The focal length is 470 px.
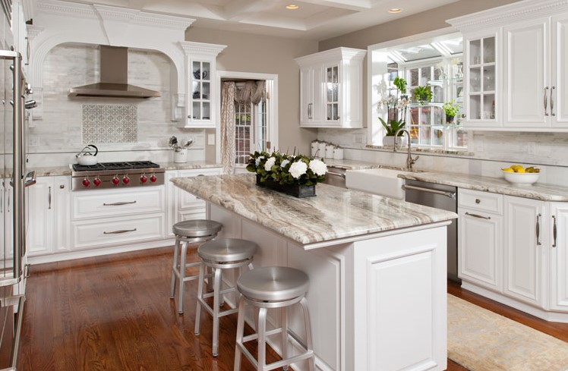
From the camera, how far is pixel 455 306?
3557 mm

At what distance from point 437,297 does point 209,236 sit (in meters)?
1.71

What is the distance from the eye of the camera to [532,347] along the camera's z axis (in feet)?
9.44

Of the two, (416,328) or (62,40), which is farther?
(62,40)

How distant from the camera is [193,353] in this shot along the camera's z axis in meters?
2.85

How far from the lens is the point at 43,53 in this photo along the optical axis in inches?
189

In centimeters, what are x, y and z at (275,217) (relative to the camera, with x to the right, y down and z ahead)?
(-4, 16, 235)

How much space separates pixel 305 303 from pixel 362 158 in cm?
395

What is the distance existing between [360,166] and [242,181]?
7.15ft

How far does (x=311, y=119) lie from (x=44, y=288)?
3845 mm

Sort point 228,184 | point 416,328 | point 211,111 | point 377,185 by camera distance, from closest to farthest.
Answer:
point 416,328 < point 228,184 < point 377,185 < point 211,111

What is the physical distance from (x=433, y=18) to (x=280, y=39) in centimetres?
224

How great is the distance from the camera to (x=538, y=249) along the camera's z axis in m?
3.29

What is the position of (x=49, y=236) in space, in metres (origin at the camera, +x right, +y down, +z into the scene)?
(-2.34, 0.51, 4.70)

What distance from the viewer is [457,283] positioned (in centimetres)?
407

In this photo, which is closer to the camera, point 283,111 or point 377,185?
point 377,185

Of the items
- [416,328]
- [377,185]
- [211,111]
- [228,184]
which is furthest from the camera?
[211,111]

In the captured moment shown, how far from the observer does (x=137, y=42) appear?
208 inches

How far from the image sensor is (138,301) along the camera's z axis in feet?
12.1

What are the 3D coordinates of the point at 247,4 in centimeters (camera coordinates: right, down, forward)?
(-38, -187, 488)

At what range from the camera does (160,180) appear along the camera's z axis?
5.20m

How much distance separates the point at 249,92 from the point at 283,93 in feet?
6.22

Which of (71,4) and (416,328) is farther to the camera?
(71,4)
